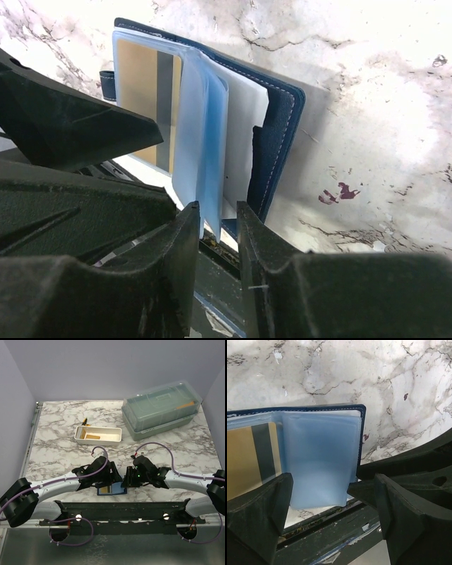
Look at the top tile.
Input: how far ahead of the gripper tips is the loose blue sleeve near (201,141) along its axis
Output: About 2.8 centimeters.
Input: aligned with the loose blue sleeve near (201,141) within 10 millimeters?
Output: Nope.
